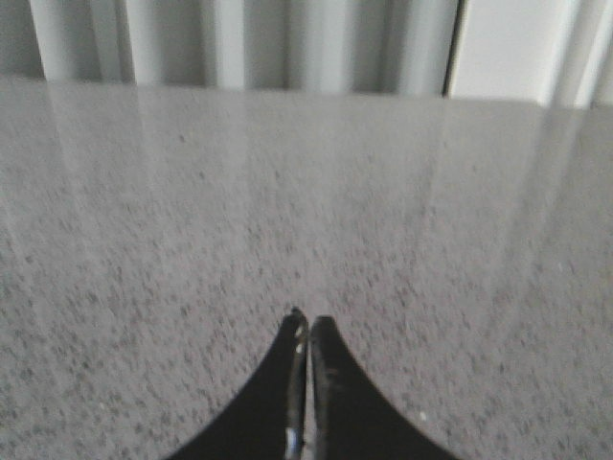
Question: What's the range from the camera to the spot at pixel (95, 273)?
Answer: About 9.8 inches.

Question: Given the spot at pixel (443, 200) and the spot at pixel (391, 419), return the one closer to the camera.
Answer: The spot at pixel (391, 419).

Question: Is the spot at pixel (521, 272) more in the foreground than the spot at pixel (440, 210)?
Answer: Yes.

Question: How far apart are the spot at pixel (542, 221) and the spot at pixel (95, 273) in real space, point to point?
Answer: About 11.1 inches.

